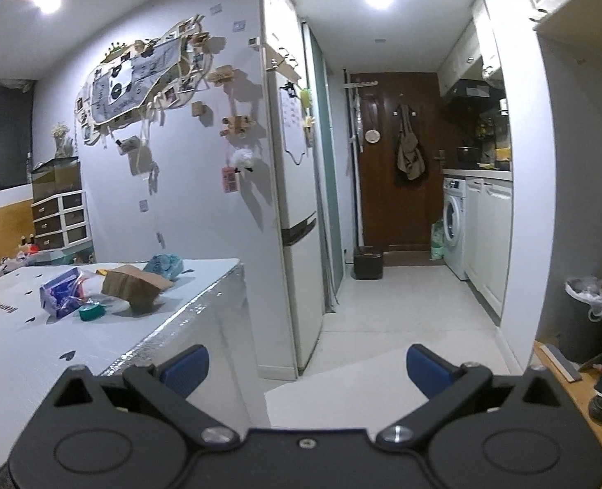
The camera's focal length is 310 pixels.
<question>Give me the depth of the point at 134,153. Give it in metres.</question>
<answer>1.286 m</answer>
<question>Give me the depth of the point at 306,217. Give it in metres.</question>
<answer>1.463 m</answer>
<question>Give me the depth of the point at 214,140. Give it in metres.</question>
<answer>1.178 m</answer>
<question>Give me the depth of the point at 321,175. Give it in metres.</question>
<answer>1.843 m</answer>
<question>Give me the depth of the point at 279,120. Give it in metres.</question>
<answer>1.145 m</answer>
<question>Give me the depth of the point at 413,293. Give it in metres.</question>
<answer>2.205 m</answer>
